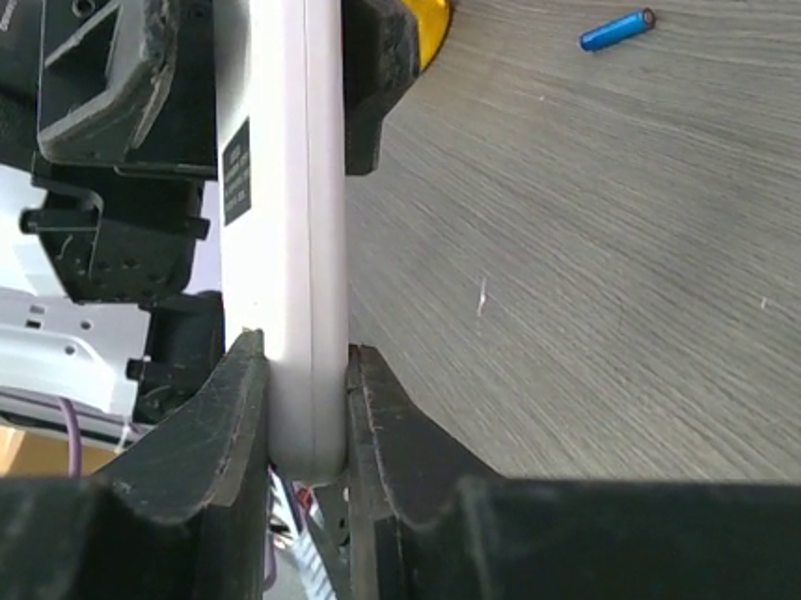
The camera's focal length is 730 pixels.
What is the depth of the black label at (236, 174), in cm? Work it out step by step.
Real size ≈ 1.7 cm
Opposite edges: (236, 131), (236, 218)
Size in the image = 218 − 131 = 87 px
Depth = focal length × real size / size in the image = 730 × 1.7 / 87 = 14.3 cm
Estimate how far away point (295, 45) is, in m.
0.124
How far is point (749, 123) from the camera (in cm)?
30.1
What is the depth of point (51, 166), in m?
0.299
